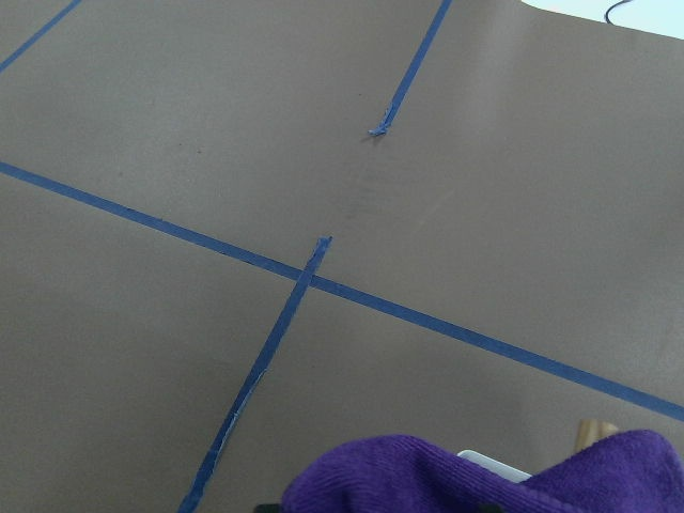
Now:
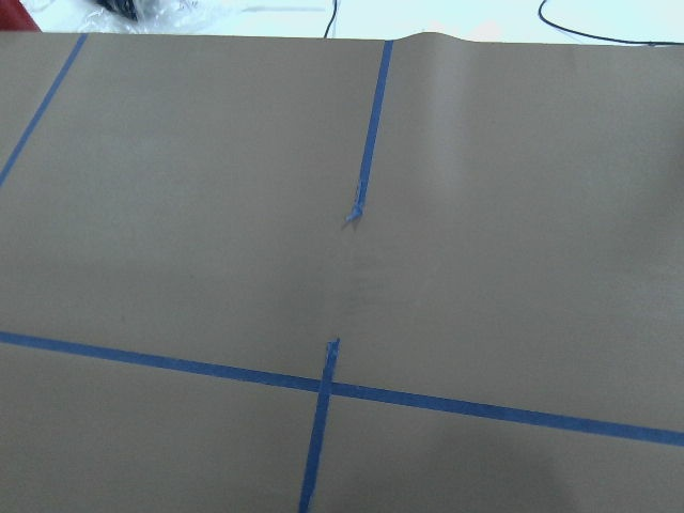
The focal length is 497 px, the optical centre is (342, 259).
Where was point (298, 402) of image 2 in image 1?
[274, 285]
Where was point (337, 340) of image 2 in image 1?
[329, 238]
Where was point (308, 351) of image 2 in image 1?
[297, 241]
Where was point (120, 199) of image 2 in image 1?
[150, 71]
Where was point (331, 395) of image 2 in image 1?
[309, 287]
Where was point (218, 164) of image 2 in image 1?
[255, 61]
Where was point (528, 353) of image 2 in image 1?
[522, 291]
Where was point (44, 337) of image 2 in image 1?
[39, 174]
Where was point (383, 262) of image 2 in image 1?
[394, 179]
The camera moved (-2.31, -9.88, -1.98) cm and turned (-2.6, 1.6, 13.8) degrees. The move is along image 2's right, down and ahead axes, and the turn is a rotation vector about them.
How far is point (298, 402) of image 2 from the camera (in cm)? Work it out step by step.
Match in image 1: (274, 285)
Lens distortion: small
Corrected for the turn = (274, 285) rotated by (2.6, -1.6, -13.8) degrees = (266, 280)
Shift in y = 280 - 402 = -122 px
Pixels from centre = 280 - 259 = 21 px
Depth = (focal length × move down - pixels from centre × move ahead) / shift = (497 × (-9.88) - 21 × (-1.98)) / (-122) = (-4910.36 - (-41.58)) / (-122) = -4868.78 / (-122) = 39.9 cm
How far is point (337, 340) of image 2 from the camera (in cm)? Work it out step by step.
Match in image 1: (329, 238)
Lens distortion: small
Corrected for the turn = (329, 238) rotated by (2.6, -1.6, -13.8) degrees = (308, 221)
Shift in y = 221 - 340 = -119 px
Pixels from centre = 221 - 259 = -38 px
Depth = (focal length × move down - pixels from centre × move ahead) / shift = (497 × (-9.88) - (-38) × (-1.98)) / (-119) = (-4910.36 - 75.24) / (-119) = -4985.6 / (-119) = 41.9 cm
